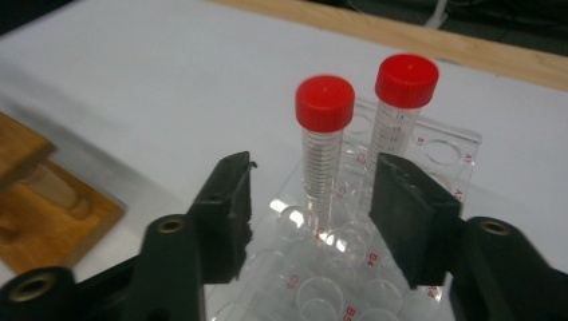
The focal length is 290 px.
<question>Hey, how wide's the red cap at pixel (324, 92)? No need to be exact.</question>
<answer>About 2 centimetres</answer>
